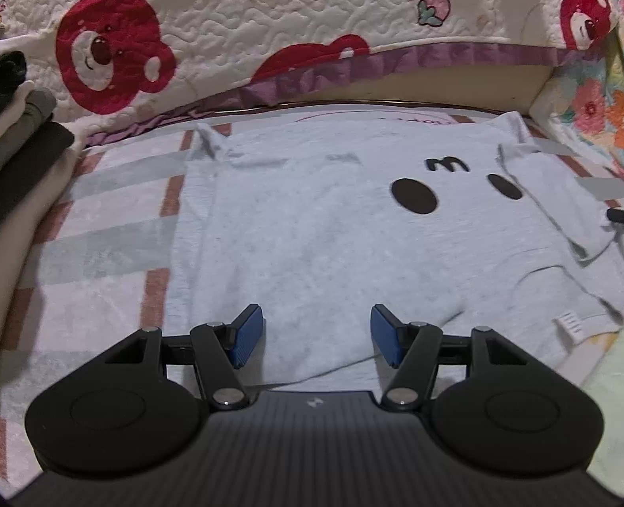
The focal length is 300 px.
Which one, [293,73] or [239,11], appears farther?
[293,73]

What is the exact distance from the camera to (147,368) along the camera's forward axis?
0.221 ft

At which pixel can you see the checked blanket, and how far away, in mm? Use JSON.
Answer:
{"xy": [104, 242], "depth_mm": 226}

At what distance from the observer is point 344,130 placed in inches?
13.40

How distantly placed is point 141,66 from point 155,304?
373 mm

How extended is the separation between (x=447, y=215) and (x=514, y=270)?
0.07 m

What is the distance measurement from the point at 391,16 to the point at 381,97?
0.489 ft

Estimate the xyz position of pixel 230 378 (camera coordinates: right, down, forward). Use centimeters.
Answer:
(-2.1, 3.2, 7.0)

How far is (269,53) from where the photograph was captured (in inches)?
14.32

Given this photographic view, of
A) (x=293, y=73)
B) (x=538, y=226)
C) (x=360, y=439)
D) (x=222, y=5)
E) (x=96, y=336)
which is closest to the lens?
(x=360, y=439)

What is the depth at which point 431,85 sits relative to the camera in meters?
0.44

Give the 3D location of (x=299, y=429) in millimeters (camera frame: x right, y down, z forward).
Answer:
(-3, 36, 54)

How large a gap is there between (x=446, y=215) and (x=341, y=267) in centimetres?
10.9

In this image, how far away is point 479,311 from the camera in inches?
6.86

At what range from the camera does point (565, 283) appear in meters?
0.19

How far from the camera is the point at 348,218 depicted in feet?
0.76

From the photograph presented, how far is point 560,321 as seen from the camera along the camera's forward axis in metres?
0.16

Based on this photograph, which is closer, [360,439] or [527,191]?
[360,439]
